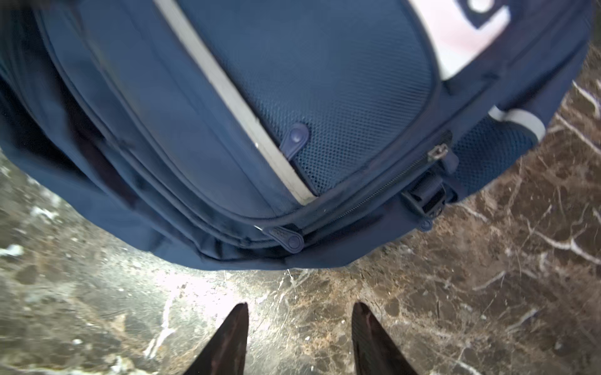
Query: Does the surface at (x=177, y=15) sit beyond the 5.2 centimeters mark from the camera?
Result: yes
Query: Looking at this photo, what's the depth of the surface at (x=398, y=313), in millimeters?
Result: 213 millimeters
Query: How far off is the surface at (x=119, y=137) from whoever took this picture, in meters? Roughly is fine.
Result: 0.14 meters
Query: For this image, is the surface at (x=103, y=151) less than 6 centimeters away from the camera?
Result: no
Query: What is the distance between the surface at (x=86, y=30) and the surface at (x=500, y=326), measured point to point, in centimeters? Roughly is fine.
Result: 42 centimeters
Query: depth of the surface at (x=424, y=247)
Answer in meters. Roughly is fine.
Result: 0.22 meters
